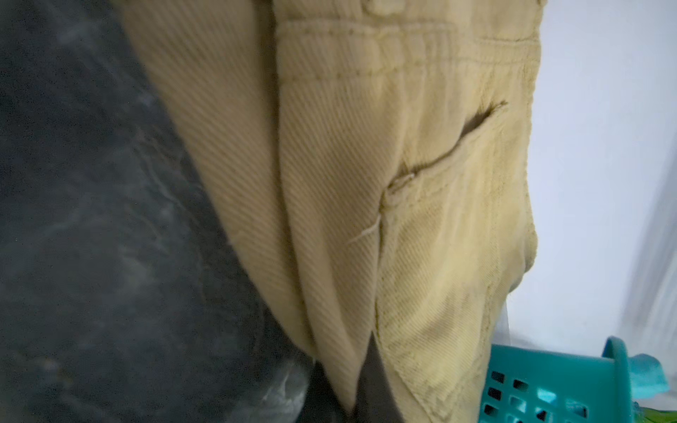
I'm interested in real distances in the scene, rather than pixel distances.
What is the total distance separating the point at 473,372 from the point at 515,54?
0.188 meters

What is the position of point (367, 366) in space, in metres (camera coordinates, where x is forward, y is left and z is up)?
(0.065, -0.008, -0.041)

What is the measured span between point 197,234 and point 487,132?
14.5 cm

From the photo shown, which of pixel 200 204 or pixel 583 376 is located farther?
pixel 583 376

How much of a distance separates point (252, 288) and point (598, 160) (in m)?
0.394

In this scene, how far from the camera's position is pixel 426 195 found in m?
0.092

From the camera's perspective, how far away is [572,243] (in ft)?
1.174

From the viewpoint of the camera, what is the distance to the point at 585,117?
0.255 metres

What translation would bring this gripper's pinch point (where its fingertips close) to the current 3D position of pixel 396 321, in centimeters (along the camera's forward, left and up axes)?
(0.4, -2.4, 0.6)

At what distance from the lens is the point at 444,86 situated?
0.284 feet

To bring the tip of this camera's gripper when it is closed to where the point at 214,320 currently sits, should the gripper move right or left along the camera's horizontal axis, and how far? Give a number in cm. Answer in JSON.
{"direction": "left", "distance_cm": 3.8}

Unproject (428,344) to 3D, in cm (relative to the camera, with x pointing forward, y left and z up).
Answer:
(11.4, -4.3, -6.1)

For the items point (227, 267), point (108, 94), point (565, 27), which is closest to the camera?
point (108, 94)

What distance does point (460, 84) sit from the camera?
3.71 inches

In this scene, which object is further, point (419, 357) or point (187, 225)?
point (419, 357)

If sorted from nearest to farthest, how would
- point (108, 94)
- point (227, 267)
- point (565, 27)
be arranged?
point (108, 94) → point (227, 267) → point (565, 27)

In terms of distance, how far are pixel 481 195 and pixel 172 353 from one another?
0.158 meters

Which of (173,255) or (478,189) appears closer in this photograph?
(173,255)

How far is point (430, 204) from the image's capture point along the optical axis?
3.72 inches

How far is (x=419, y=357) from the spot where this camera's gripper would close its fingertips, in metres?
0.043

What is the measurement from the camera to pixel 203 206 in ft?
0.222

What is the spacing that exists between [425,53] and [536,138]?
30.5cm

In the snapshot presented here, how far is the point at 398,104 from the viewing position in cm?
7.2

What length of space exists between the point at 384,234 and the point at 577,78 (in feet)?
0.994

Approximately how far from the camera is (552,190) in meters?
0.323

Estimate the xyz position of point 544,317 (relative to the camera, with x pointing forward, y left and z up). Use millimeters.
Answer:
(486, -422, -209)

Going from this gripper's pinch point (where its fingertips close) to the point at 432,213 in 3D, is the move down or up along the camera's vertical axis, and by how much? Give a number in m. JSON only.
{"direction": "up", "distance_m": 0.049}
